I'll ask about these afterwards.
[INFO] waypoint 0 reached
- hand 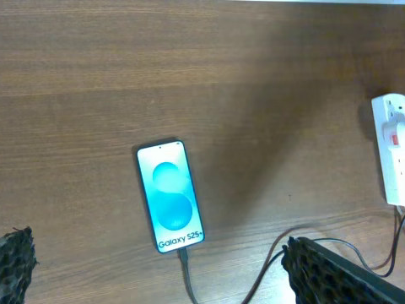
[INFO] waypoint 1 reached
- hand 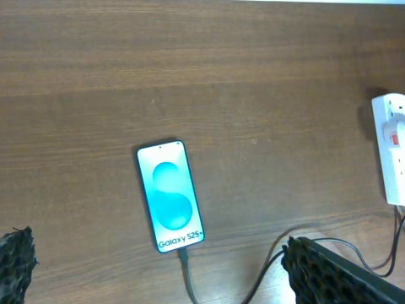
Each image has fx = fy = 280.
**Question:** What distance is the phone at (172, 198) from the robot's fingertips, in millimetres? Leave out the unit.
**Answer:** 318

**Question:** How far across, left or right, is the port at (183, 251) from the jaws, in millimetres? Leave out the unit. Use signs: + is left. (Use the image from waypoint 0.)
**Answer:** -28

